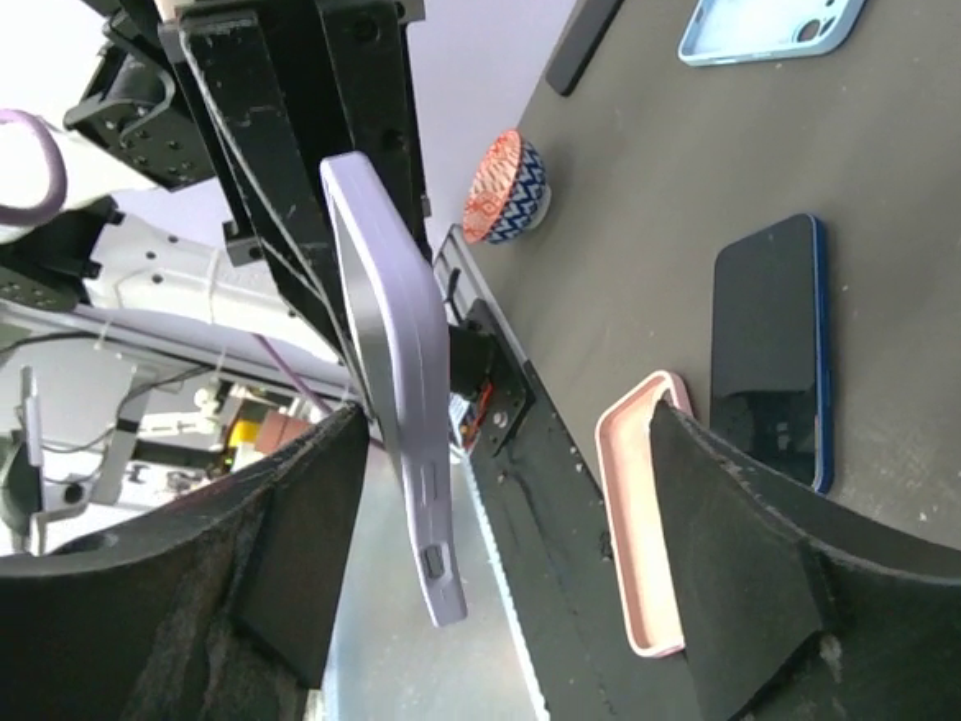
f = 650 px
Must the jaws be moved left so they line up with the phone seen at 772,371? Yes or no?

No

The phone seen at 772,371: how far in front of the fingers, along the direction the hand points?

About 11.2 cm

